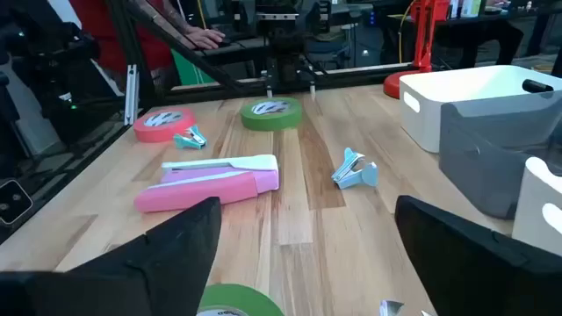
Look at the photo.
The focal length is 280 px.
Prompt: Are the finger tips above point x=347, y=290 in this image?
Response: Yes.

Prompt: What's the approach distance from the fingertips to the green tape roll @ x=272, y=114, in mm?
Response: Roughly 444 millimeters ahead of the tips.

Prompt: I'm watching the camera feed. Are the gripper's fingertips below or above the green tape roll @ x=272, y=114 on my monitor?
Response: In the image, the gripper's fingertips are below the green tape roll @ x=272, y=114.

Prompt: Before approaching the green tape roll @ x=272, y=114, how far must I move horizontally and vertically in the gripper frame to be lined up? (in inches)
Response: The gripper should go 1.5 inches to the left and 2.2 inches down.

